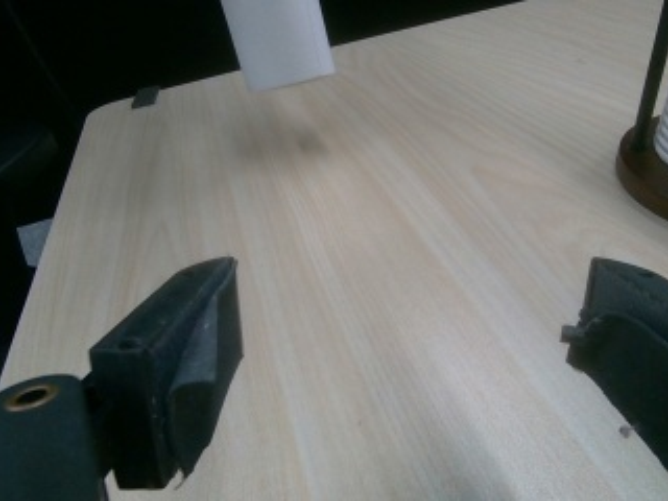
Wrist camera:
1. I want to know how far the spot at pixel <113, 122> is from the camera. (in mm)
410 mm.
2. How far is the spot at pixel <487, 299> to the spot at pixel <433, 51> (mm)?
309 mm.
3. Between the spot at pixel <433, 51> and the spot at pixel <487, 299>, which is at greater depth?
The spot at pixel <433, 51>.
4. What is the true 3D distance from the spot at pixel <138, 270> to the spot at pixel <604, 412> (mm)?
214 mm.
